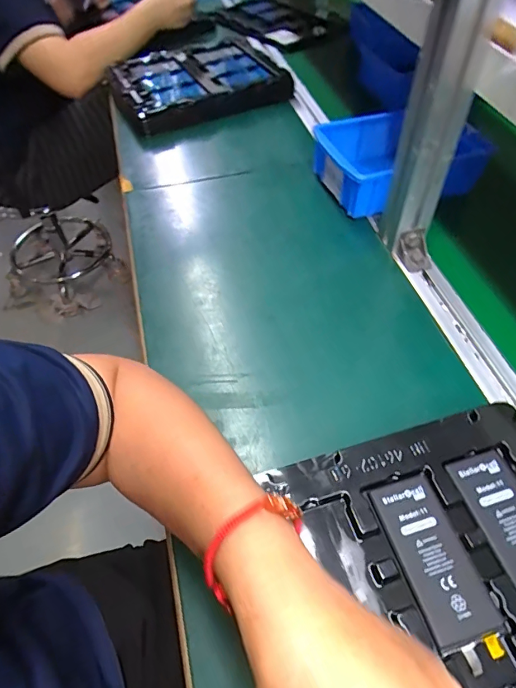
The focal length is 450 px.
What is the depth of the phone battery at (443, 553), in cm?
28.3
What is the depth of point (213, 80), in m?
0.780
